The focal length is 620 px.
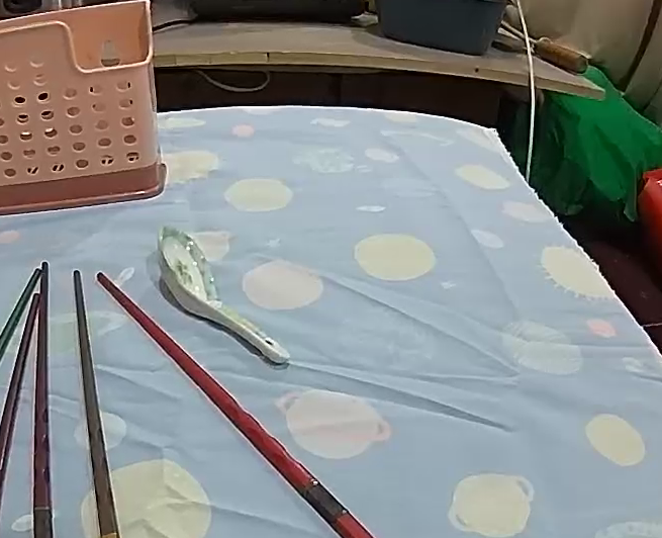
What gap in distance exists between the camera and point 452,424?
28.7cm

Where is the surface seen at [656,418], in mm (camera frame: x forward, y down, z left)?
(307, 70, -184)

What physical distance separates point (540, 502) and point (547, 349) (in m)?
0.11

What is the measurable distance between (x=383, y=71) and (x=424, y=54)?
7.3cm

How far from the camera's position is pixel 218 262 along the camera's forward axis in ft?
1.27

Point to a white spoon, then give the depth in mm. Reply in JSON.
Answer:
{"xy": [206, 301], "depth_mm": 333}

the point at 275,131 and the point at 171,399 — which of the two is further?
the point at 275,131

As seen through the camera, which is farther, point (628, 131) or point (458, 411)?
point (628, 131)

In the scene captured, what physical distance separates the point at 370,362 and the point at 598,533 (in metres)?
0.14

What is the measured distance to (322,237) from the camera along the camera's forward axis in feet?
1.38

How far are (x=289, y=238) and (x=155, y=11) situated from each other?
31.32 inches

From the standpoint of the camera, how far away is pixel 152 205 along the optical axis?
1.470ft

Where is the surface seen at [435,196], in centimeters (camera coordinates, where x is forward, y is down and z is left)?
(49.0, -5.8, -8.3)

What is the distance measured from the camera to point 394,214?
458 millimetres

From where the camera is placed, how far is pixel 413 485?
0.26 meters

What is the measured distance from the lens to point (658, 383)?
13.10 inches

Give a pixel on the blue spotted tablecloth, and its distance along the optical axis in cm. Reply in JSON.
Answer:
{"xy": [443, 454], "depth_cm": 27.1}

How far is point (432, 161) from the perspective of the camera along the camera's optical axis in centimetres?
55.6

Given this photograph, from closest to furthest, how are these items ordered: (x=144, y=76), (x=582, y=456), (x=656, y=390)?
(x=582, y=456) → (x=656, y=390) → (x=144, y=76)
